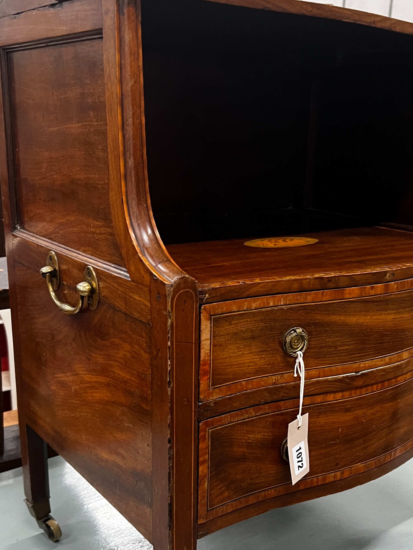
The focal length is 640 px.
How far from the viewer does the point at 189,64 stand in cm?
147

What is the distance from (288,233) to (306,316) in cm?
60

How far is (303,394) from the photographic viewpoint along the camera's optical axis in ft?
3.53

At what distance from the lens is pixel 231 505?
1.05m

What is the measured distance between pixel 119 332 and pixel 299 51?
0.90m

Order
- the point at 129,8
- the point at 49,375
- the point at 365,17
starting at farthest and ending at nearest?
the point at 49,375
the point at 365,17
the point at 129,8

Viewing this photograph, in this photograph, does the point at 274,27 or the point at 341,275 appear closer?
the point at 341,275

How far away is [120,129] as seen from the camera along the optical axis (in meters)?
0.95

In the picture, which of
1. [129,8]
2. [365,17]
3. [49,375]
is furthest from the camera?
[49,375]

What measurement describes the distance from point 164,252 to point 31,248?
0.47 m

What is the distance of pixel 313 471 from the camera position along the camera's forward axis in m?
1.12

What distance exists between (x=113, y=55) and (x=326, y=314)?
52 cm

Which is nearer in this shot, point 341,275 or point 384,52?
point 341,275

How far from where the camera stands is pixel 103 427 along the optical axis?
3.76 feet

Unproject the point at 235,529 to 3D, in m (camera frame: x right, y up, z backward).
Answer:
(0.07, -0.61, -1.50)

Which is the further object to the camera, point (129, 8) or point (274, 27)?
point (274, 27)

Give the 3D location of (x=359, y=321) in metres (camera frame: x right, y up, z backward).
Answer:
(0.27, -0.08, -1.09)

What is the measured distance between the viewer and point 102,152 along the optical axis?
1.02 m

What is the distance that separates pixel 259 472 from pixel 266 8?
0.75 metres

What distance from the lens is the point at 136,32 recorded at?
3.00 ft

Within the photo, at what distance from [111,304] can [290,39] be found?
29.0 inches

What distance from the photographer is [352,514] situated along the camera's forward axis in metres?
1.55

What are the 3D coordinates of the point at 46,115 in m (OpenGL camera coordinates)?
(-0.29, 0.29, -1.20)
